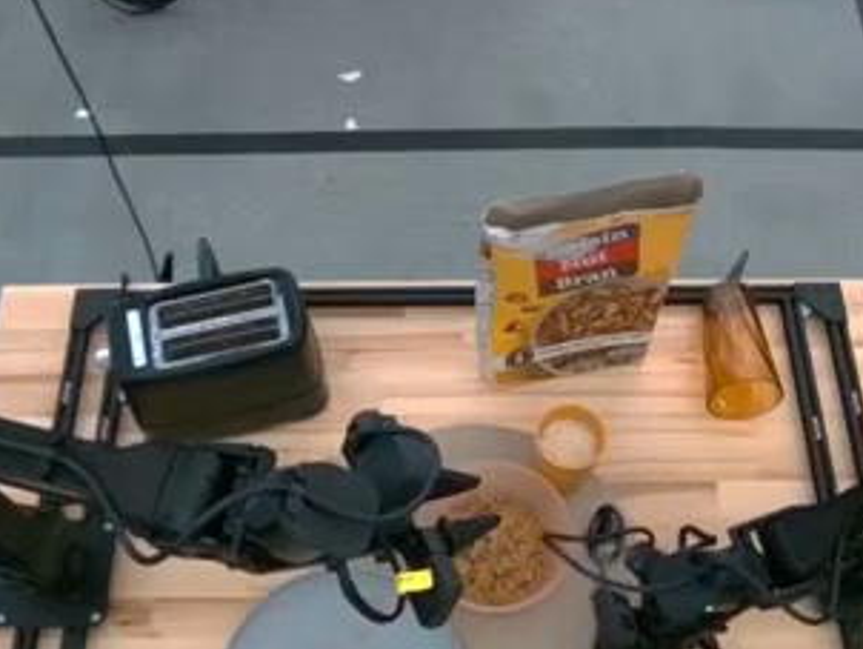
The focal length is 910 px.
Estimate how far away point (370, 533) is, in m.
0.67
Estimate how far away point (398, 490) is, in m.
0.64
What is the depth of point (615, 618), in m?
0.87
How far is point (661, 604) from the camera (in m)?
0.91
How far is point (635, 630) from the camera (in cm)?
87.9
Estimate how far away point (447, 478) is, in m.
0.75
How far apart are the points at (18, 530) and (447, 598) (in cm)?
46.2
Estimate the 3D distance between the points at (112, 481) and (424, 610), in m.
0.23
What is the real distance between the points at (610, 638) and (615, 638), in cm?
0.5
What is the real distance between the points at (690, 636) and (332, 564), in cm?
40.4
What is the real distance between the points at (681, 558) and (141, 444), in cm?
47.4
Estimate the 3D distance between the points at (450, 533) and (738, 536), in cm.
32.0
